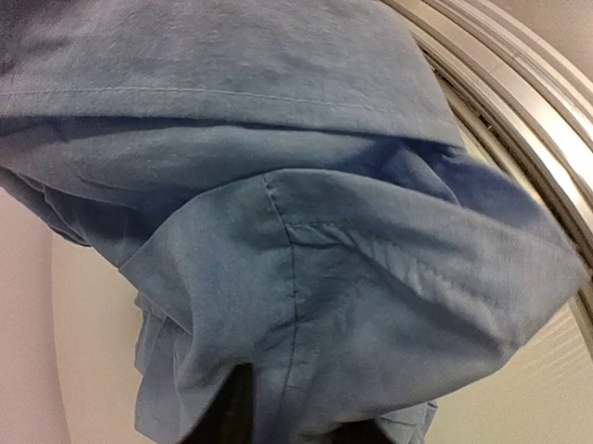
Point (130,219) appears at a camera distance of 0.093 meters.
Measured in 3D, the distance from point (130,219) to point (173,311) is 0.032 meters.
Looking at point (173,311) and point (216,135), the camera sits closer to point (216,135).
Relative to the camera, point (218,261) sits at a depth of 0.079 meters.
